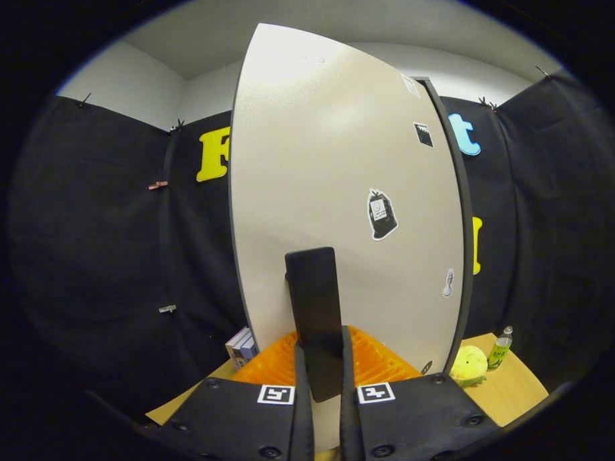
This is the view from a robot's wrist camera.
Find the distance between the yellow plush toy @ (469, 365) and the camera. I need it in millimeters. Answer: about 362 mm
So how far away from us is the surface at (463, 291) in this picture in millimeters? Answer: about 282 mm
Distance from the yellow plush toy @ (469, 365) to the surface at (204, 325) in millimeters? Answer: about 1143 mm
What's the depth to the surface at (204, 325) in millimeters? Answer: about 939 mm
depth check: the surface at (181, 309) beyond the surface at (484, 339)? Answer: yes
What is the depth value of the surface at (174, 345) in millimeters? Answer: about 824 mm
How far back from the lens is the surface at (180, 357) in millimeters? Answer: about 822 mm
